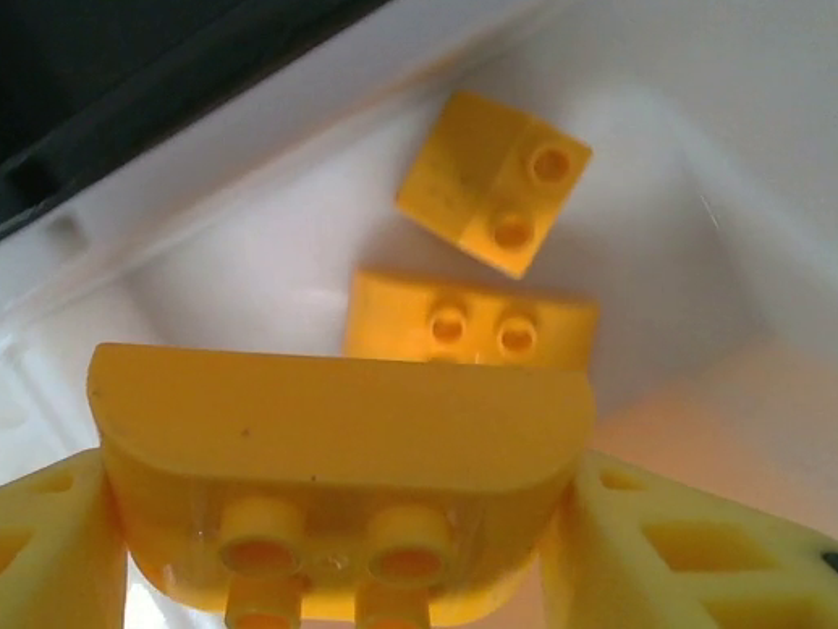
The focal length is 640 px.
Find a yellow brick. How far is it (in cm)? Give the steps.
Location: (492, 177)
Edge pixels: (454, 245), (527, 115)
Size in the image = sqrt((527 - 454)^2 + (245 - 115)^2) = 149 px
Real size: about 3.2 cm
Depth = focal length * real size / size in the image = 640 * 3.2 / 149 = 13.7 cm
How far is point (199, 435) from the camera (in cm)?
7.5
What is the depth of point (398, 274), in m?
0.17
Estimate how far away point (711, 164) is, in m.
0.16
